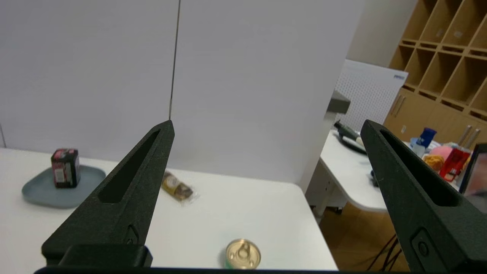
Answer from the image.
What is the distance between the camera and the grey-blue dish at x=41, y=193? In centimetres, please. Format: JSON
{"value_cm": 51.6}
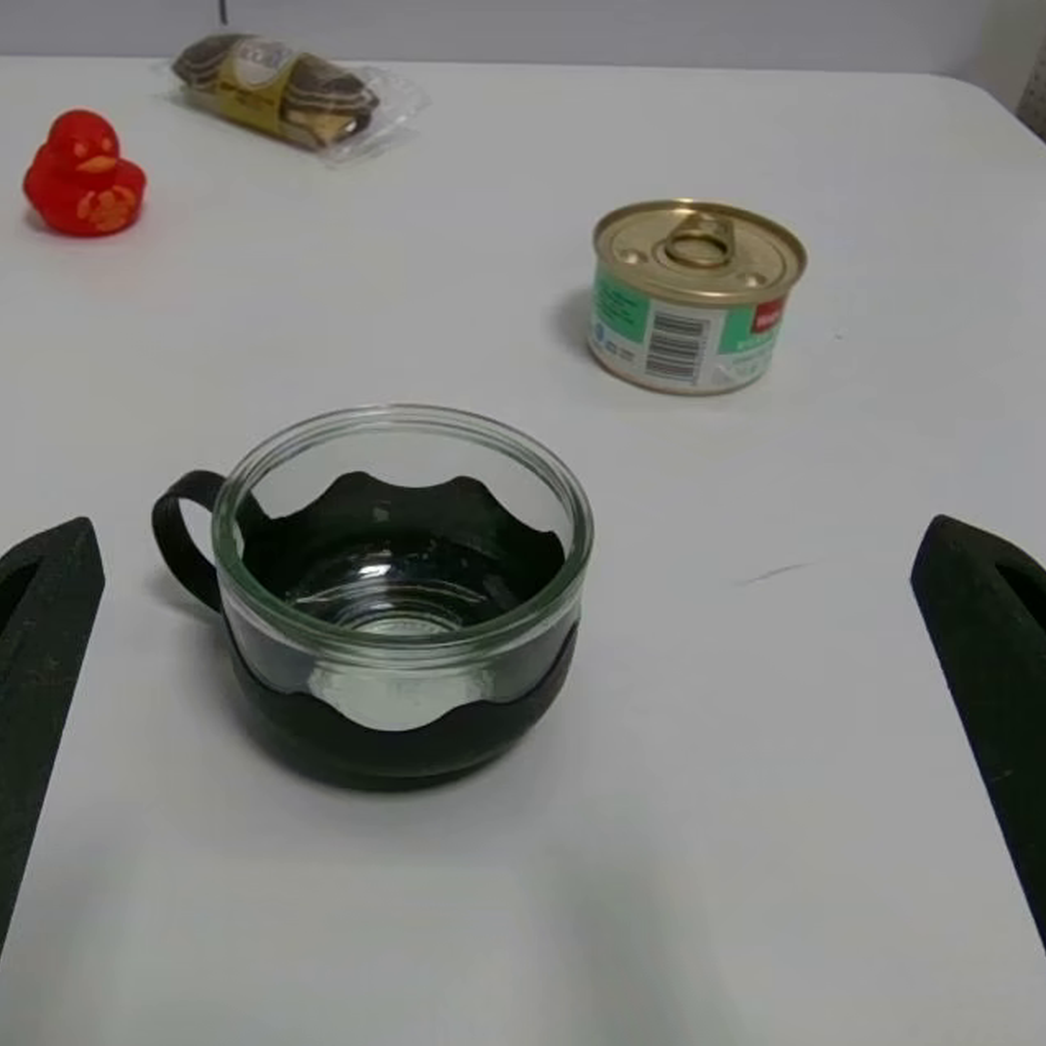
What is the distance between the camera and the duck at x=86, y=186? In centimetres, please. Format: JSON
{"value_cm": 40.0}
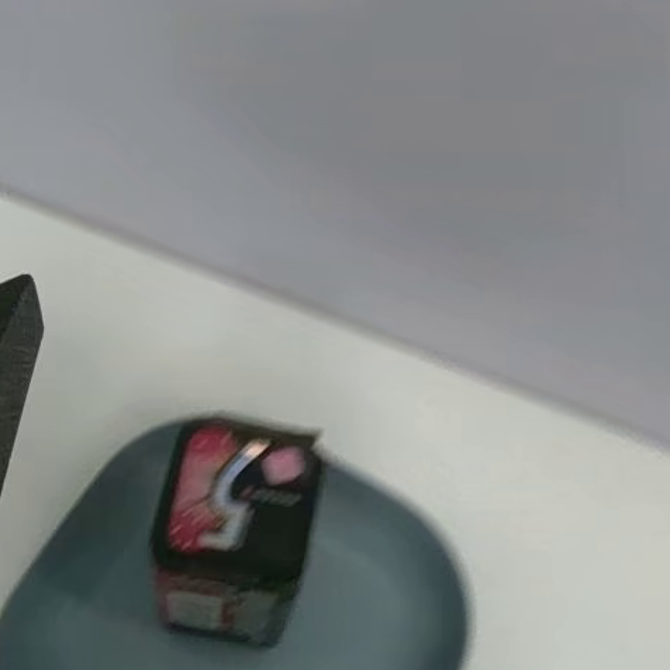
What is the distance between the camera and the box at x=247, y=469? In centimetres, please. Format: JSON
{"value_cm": 25.4}
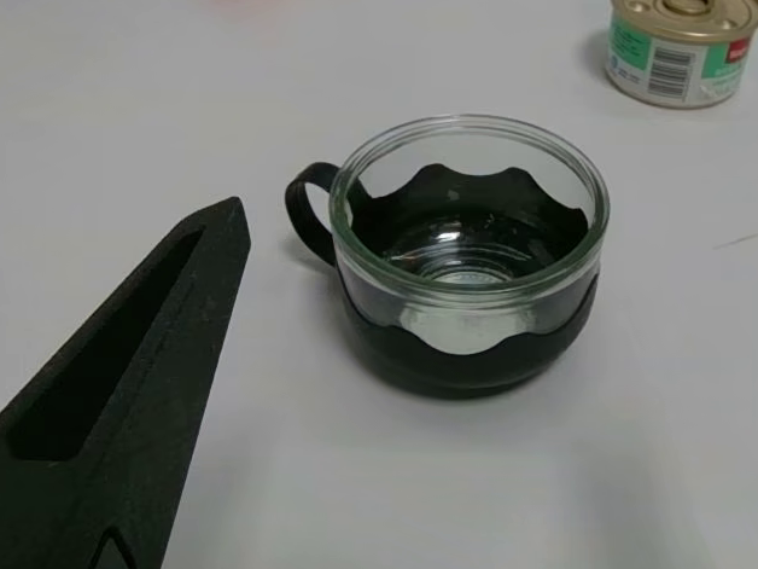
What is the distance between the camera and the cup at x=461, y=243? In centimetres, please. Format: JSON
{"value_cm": 25.6}
